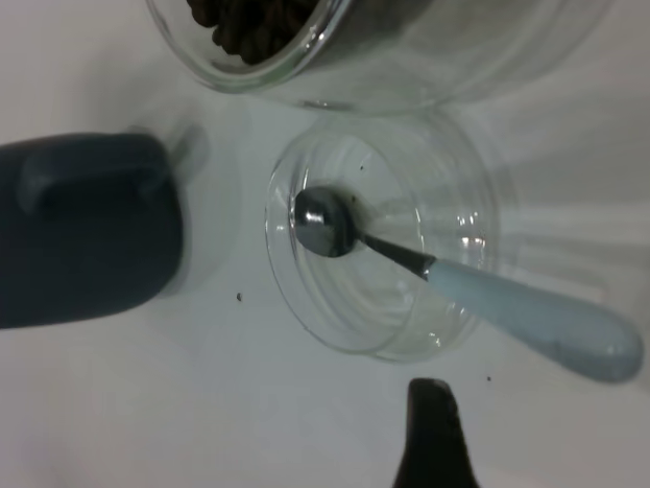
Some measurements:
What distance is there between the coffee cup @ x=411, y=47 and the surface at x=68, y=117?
Roughly 275 mm.
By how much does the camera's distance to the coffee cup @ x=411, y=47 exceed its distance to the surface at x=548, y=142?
Roughly 27 mm.
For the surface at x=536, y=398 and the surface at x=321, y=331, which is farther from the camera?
The surface at x=321, y=331.
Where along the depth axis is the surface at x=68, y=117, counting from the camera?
Roughly 397 mm.
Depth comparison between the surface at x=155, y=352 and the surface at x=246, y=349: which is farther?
The surface at x=155, y=352.
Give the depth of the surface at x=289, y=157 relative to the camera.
Roughly 246 mm.
